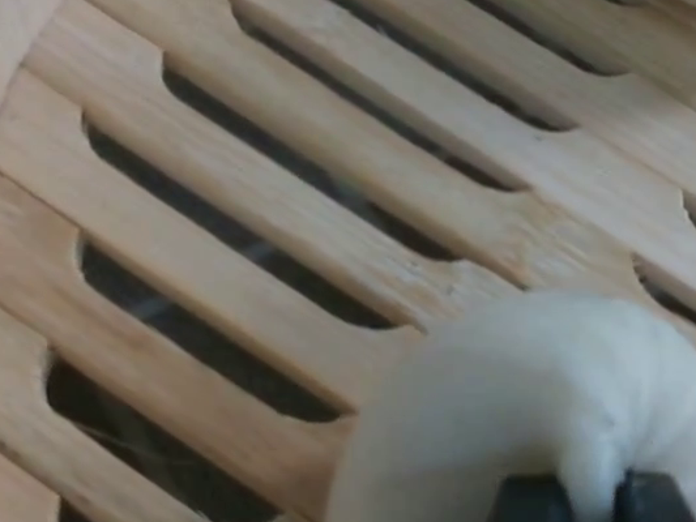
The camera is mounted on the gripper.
Which has more distance from the camera: pixel column 400, row 450 or pixel column 127, row 389? Pixel column 127, row 389
If you stretched a string from pixel column 31, row 469 straight to the slatted floor near column 344, row 158, how long would it be? 6.1 cm
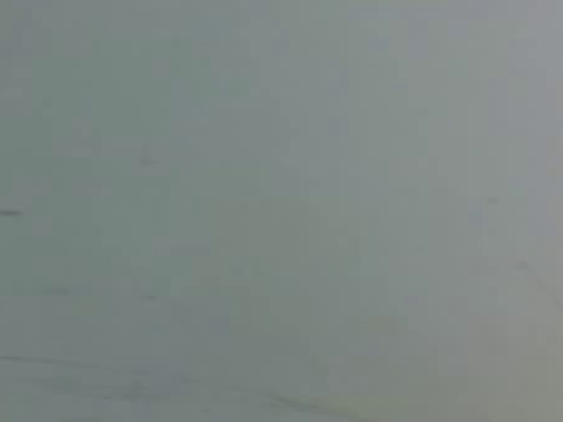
If you stretched a string from pixel column 234, row 359 straight to the wall near column 133, row 109, how long would it be? 15.1 cm
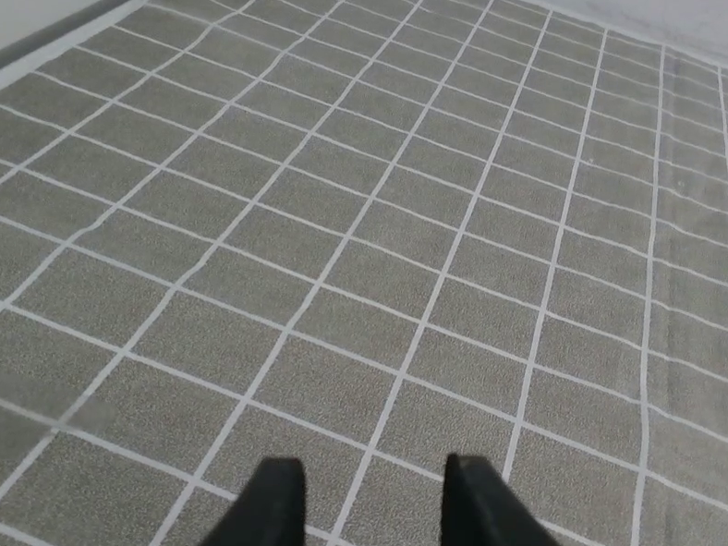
If you stretched a string from pixel column 288, row 478 straight to the cloth near column 339, row 231, how long would it be? 27.2 cm
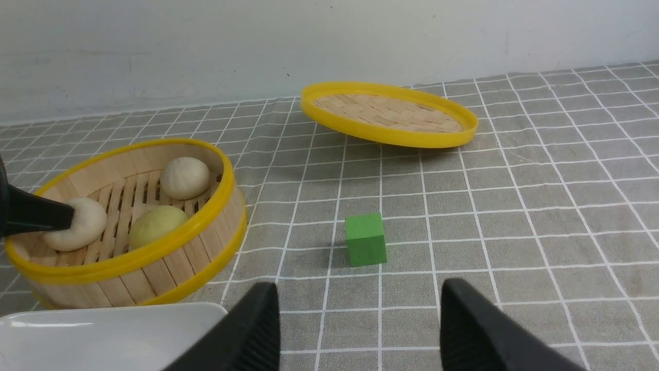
If you stretched a string from the pale yellow bun near column 155, row 226 straight to the green cube near column 365, row 240, how long would it be? 19.0 cm
